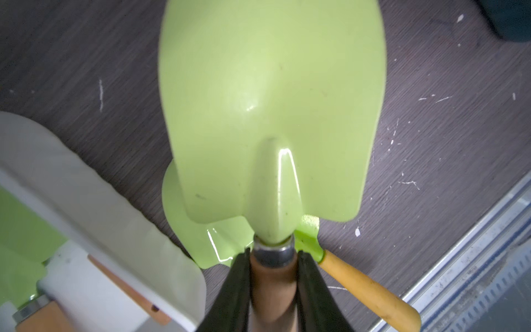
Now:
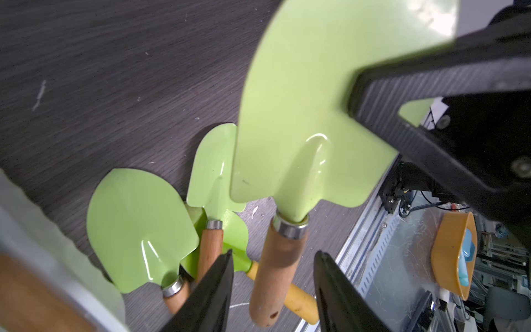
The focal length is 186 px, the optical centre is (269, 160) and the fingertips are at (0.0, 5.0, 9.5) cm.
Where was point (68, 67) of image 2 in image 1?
[113, 60]
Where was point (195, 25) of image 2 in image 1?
out of view
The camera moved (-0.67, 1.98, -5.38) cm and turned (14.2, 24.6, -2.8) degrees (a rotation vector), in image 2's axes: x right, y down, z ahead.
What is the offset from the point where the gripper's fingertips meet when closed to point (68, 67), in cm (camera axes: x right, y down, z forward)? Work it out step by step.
Same point in image 1: (113, 60)
Lens distortion: small
Without the rotation = (113, 60) rotated by (-14.2, -24.6, 2.8) degrees = (-58, 56)
Shift in x = -58 - 68 = -126 px
Pixels from centre = -58 - 269 = -327 px
Depth = (focal length · move right - pixels from centre · move ahead) / shift = (186 · (-0.67) - (-327) · (-5.38)) / (-126) = (-124.62 - 1759.26) / (-126) = -1883.88 / (-126) = 15.0 cm
Right of the camera ≈ -16.4 cm
Down from the camera ≈ -6.9 cm
From the fingertips = (right, down, depth) - fingertips = (-16.4, -6.9, 15.0) - (0.0, 5.0, 9.5) = (-16.4, -11.9, 5.5) cm
Would closing now pinch that exact spot? no
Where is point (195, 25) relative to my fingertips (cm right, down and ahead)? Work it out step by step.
Same point in image 1: out of view, so can't triangulate
Estimated depth ≈ 20.2 cm
Right of the camera ≈ -8.1 cm
Down from the camera ≈ -13.7 cm
From the fingertips = (right, down, depth) - fingertips = (-8.1, -13.7, 20.2) - (0.0, 5.0, 9.5) = (-8.1, -18.7, 10.7) cm
Would closing now pinch that exact spot? no
